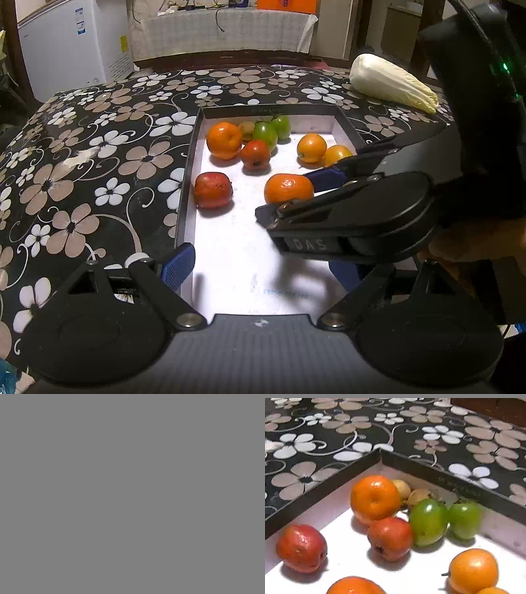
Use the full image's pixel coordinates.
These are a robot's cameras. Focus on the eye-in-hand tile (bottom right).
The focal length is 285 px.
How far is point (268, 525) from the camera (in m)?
0.19
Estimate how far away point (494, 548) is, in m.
0.21
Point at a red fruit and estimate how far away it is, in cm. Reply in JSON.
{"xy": [301, 548], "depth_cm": 18.3}
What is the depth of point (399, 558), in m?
0.20
